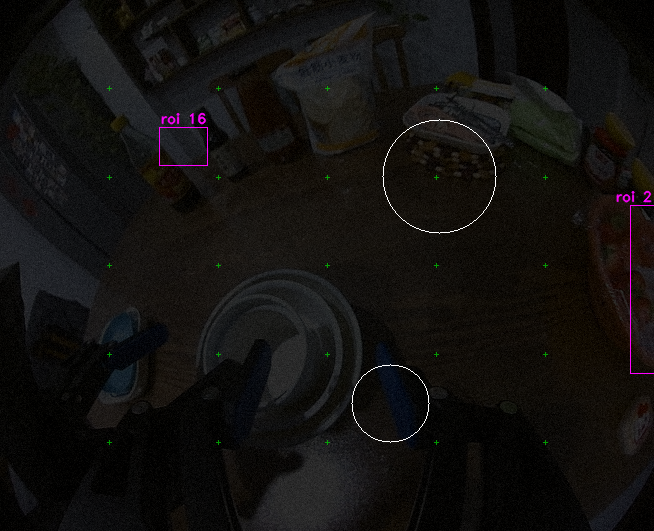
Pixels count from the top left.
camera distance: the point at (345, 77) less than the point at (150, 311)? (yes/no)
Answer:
yes
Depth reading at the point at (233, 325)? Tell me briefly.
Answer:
It's about 190 mm away.
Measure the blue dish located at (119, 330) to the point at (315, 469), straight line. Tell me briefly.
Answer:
They're about 369 mm apart.
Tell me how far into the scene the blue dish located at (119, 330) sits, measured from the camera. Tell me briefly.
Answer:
312 mm, roughly.
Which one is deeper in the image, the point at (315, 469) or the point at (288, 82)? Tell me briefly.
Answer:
I think the point at (288, 82).
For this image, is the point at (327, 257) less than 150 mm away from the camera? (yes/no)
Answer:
no
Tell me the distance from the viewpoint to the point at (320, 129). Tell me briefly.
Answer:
Close to 327 mm.
